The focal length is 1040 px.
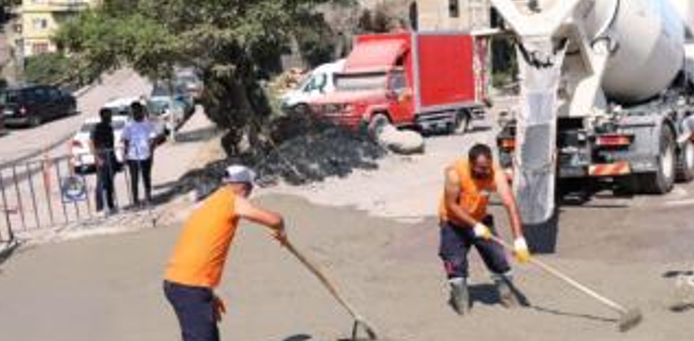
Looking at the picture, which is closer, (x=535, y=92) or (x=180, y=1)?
(x=535, y=92)

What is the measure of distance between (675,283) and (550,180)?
2467mm

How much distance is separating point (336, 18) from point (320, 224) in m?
41.9

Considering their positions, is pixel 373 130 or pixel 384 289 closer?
pixel 384 289

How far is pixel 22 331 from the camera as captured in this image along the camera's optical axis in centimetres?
944

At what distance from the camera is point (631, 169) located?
14080 millimetres

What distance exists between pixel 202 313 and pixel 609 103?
993cm

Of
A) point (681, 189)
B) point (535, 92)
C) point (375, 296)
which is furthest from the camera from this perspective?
point (681, 189)

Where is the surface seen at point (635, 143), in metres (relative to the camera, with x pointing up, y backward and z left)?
(0.38, -14.20, -4.02)

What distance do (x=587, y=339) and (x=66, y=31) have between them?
1233 cm

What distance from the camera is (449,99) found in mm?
26509

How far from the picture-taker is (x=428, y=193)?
16.6m

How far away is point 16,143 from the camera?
37512mm

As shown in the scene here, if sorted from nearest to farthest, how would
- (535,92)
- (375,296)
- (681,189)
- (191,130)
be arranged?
(375,296)
(535,92)
(681,189)
(191,130)

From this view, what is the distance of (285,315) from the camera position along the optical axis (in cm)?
924

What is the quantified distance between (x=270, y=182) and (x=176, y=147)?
14.3 meters

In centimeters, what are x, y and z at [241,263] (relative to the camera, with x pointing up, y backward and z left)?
(-103, -1174, 116)

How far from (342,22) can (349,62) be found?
30628 millimetres

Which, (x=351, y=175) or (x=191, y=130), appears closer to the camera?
(x=351, y=175)

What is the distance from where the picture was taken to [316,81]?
28864mm

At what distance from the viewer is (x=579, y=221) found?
524 inches

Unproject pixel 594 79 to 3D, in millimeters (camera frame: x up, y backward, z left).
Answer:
(1198, -13490, -3267)

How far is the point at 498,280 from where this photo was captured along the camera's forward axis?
29.4ft
